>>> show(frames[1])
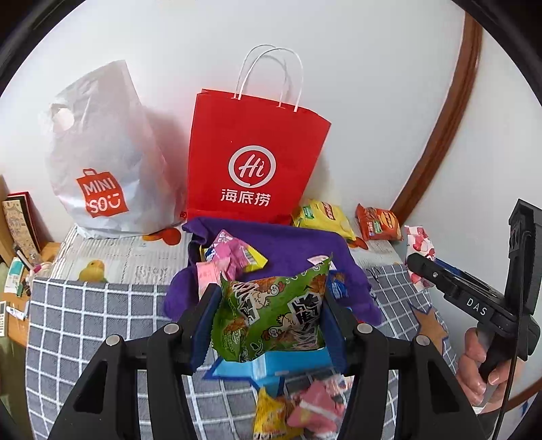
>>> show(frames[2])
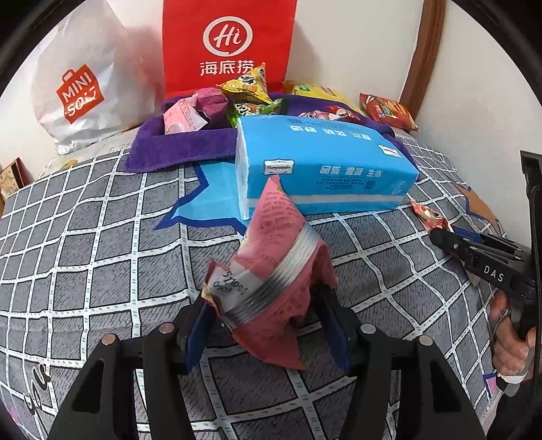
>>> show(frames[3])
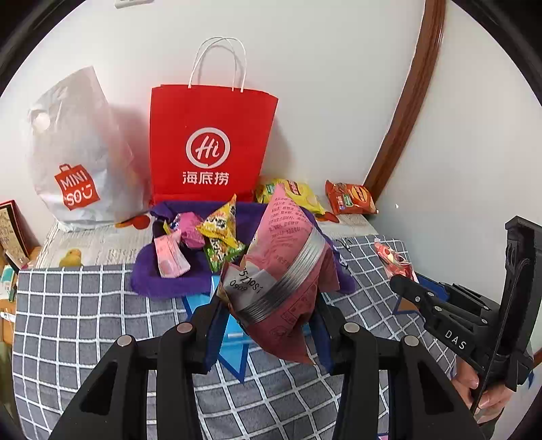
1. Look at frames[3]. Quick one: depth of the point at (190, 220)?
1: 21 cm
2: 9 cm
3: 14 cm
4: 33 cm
4
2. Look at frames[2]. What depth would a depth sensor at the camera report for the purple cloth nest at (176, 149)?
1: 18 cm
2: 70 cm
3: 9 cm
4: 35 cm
1
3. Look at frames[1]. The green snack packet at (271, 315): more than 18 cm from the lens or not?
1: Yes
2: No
2
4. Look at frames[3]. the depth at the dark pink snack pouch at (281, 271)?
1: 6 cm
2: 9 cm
2
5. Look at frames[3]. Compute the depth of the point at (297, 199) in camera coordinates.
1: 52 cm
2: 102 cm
1
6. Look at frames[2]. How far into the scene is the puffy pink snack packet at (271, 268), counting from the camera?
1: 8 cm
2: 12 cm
1
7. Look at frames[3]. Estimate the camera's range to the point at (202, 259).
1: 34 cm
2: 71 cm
1
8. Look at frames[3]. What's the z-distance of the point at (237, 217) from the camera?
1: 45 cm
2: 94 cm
1
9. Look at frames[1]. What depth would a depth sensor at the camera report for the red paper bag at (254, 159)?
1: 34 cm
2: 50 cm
1
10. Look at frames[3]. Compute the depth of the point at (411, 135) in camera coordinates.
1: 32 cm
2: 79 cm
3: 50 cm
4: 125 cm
3
